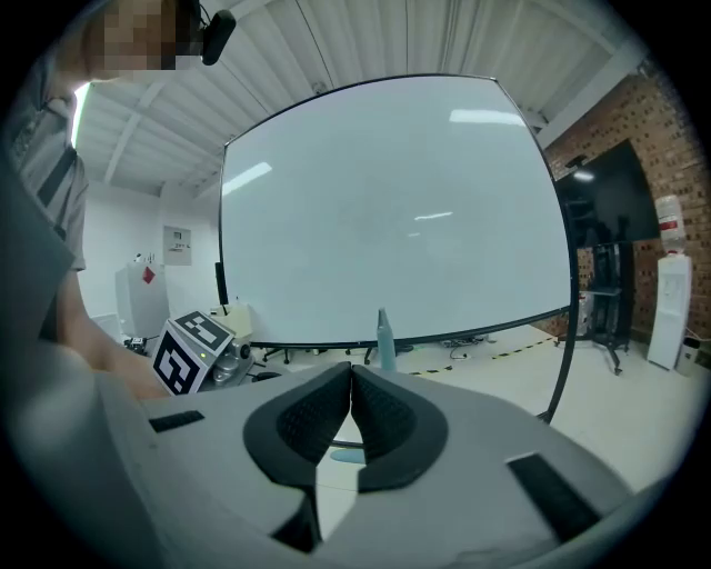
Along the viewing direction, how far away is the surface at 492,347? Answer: 1411 mm
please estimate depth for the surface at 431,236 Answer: 358 mm
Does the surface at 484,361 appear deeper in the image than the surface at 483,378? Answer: yes
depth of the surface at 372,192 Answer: 372 mm
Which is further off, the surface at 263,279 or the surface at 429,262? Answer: the surface at 263,279
